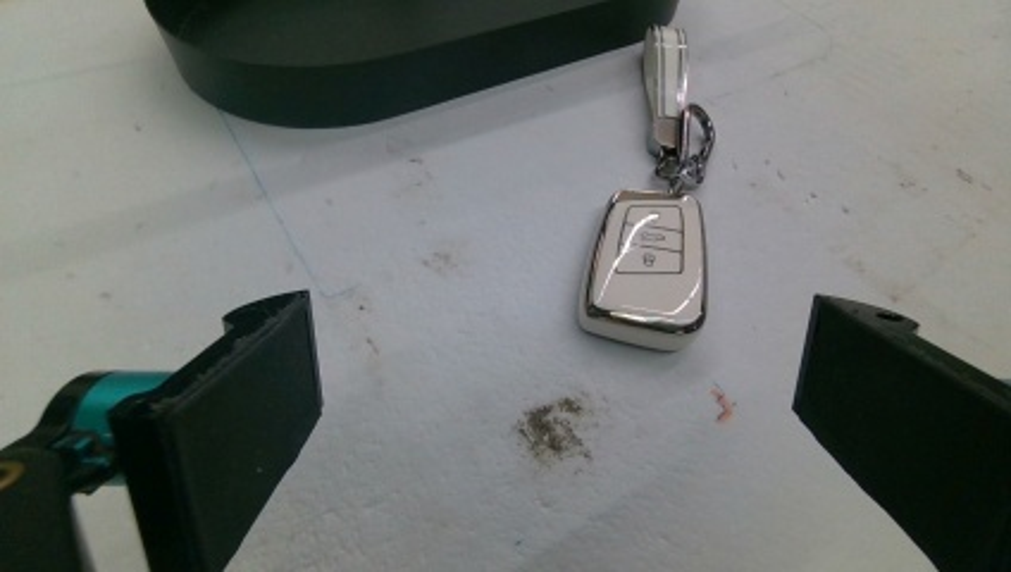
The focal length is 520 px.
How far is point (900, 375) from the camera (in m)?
0.074
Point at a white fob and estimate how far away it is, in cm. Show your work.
Pixel: (644, 284)
Edge pixels: (587, 270), (704, 270)
Apparent span = 704 - 587 = 117 px
Actual span ≈ 4.0 cm
Distance = focal length × actual span / apparent span = 520 × 4.0 / 117 = 17.8 cm
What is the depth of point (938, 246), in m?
0.216
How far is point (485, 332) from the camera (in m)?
0.178
